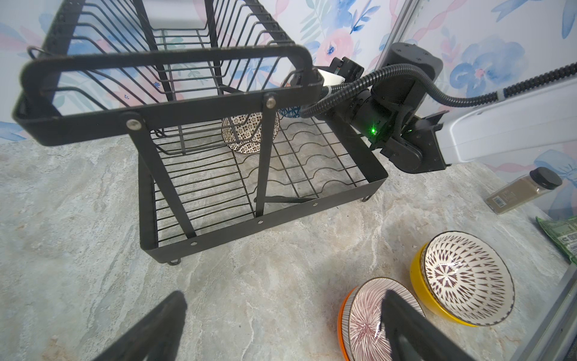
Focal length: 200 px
<question>Suppose the image is cut down the middle and the two halves trade places. Would the patterned bowl located at (463, 268) then sit in the left-hand half?</question>
<answer>yes</answer>
<question>If you were aiming the camera, would you swing it left or right to put the patterned bowl located at (463, 268) dead centre?</question>
<answer>right</answer>
